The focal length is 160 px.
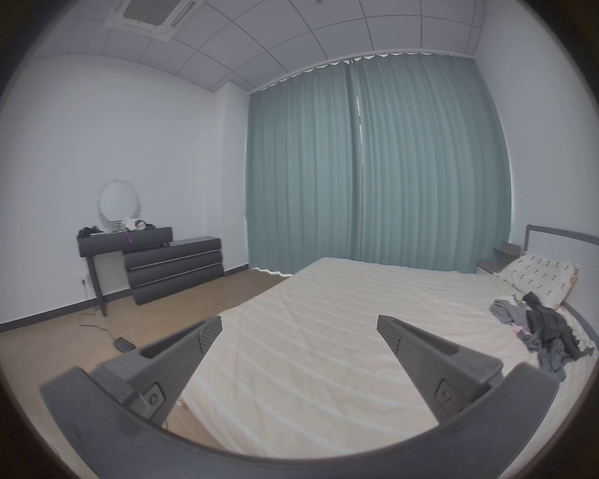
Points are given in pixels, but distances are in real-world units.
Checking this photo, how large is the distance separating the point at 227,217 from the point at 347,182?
5.351ft

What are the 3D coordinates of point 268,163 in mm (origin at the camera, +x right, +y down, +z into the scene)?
(-418, -1058, 2108)

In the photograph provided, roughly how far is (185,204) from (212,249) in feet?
2.361

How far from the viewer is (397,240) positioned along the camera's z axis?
58.09 inches

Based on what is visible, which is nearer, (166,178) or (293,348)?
(293,348)

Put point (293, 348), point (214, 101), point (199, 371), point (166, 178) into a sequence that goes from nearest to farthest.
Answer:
point (199, 371)
point (293, 348)
point (166, 178)
point (214, 101)

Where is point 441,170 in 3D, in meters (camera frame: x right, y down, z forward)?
(1.385, -0.669, 1.164)

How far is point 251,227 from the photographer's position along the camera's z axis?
2416 millimetres

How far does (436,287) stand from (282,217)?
1.798 meters

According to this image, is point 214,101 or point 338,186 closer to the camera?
point 338,186

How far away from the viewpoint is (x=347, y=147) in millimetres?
1584

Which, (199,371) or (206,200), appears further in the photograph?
(206,200)

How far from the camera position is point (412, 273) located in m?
1.082

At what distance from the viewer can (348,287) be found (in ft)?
3.023

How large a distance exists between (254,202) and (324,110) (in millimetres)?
1569

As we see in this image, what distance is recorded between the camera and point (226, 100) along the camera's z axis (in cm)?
178.7

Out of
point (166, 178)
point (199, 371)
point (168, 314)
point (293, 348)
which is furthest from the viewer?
point (166, 178)

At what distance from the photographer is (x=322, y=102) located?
1.614 metres

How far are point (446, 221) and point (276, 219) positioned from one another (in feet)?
6.466

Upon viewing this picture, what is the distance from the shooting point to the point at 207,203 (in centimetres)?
211.2

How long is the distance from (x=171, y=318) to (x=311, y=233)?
170.6 cm

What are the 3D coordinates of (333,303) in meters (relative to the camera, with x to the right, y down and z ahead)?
(0.173, 0.314, 0.758)

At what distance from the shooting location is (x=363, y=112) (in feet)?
4.663
